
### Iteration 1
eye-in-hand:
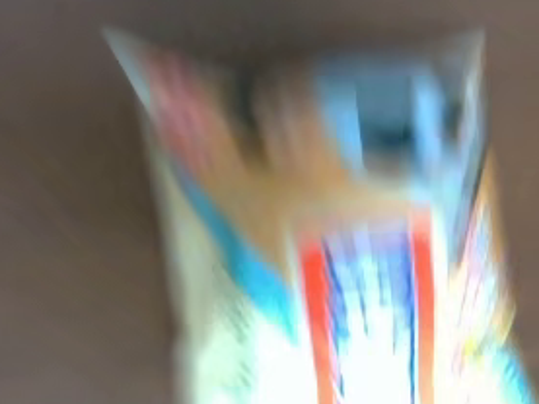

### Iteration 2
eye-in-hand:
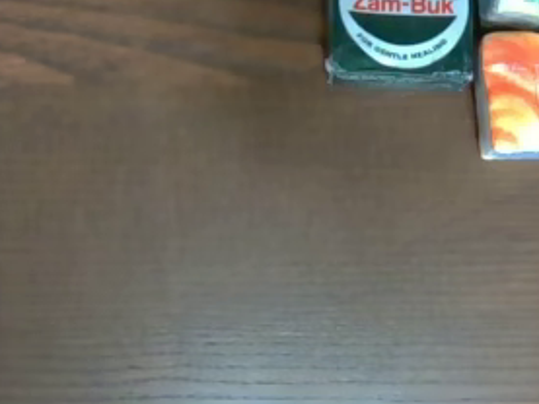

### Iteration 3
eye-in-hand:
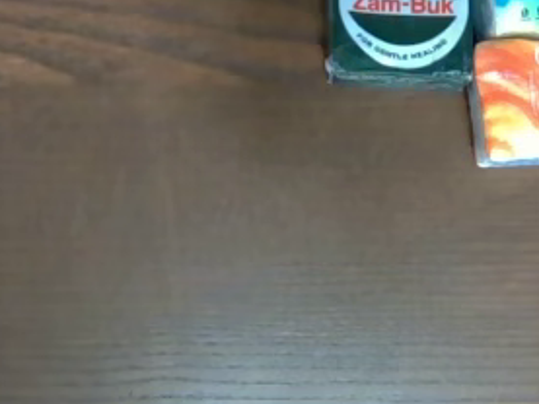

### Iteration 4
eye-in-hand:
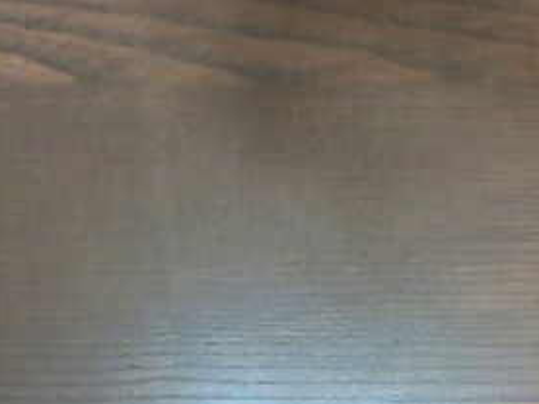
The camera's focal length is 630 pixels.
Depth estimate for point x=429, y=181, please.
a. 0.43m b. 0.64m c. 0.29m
c.
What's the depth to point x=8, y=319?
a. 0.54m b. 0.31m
b.
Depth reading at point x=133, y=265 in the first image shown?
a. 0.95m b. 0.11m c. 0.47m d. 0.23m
d.
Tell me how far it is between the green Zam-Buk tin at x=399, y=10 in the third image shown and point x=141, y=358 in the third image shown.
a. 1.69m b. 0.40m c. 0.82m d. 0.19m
d.
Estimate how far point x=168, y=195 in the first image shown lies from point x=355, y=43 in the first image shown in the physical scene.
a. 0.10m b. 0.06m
a.
